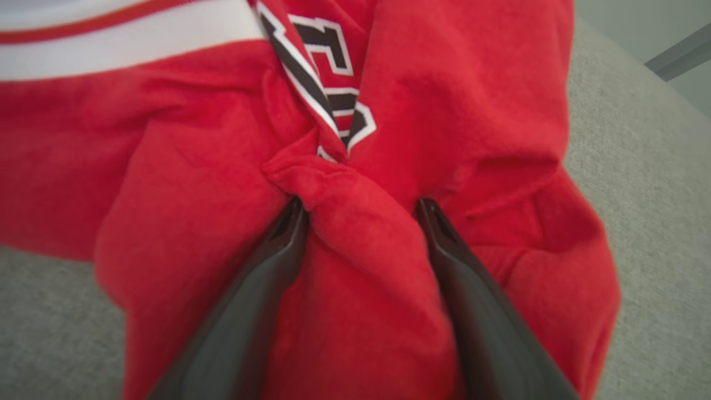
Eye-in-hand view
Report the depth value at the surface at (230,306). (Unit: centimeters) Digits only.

6.1

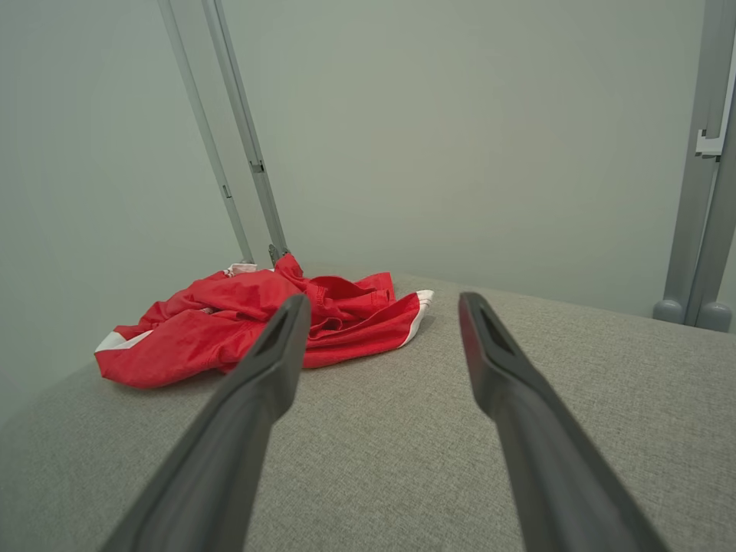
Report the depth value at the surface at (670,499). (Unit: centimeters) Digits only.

19.1

